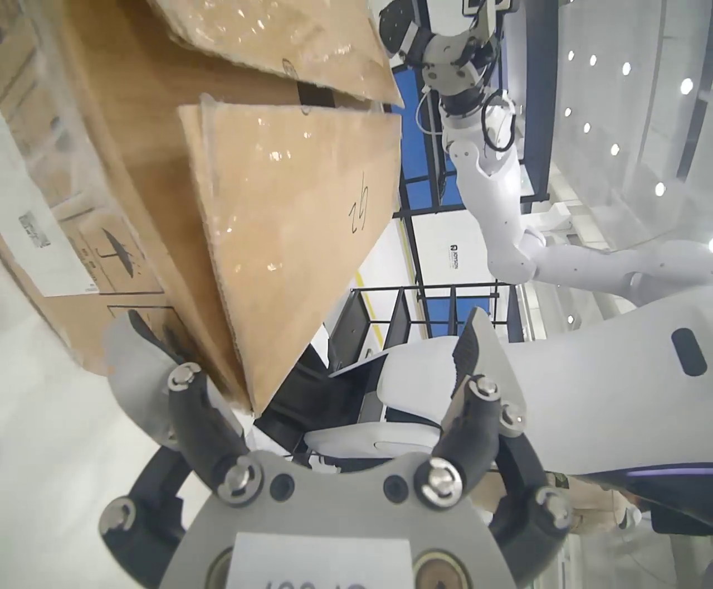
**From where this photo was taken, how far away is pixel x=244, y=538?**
approximately 4.8 cm

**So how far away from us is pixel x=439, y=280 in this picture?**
approximately 385.8 cm

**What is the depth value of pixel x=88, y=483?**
approximately 19.0 cm

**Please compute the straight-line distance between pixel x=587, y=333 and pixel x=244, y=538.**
approximately 55.1 cm

